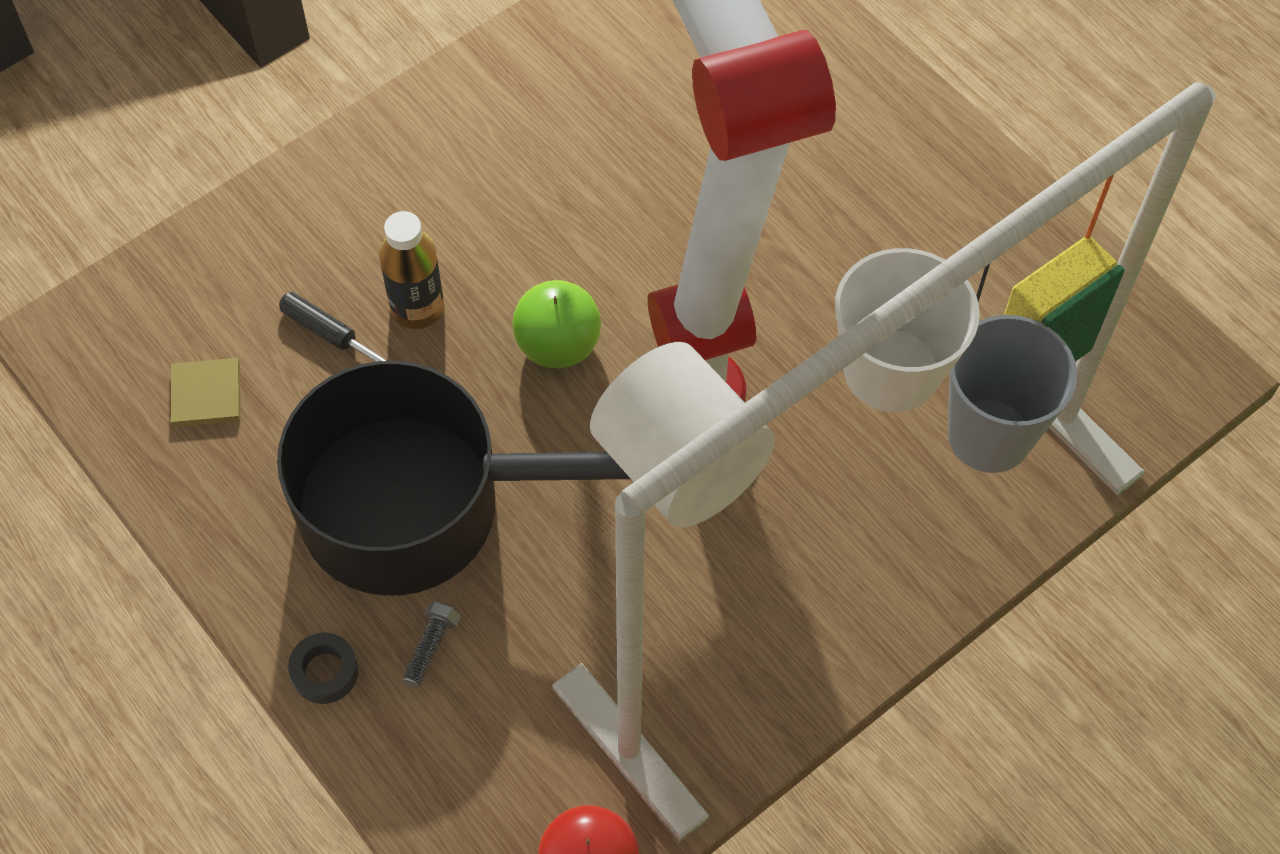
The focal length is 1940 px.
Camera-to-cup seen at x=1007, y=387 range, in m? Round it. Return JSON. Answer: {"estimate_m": 1.4}
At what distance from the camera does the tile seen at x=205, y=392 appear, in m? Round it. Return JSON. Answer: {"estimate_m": 1.7}
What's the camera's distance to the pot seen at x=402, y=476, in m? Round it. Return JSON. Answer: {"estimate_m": 1.6}
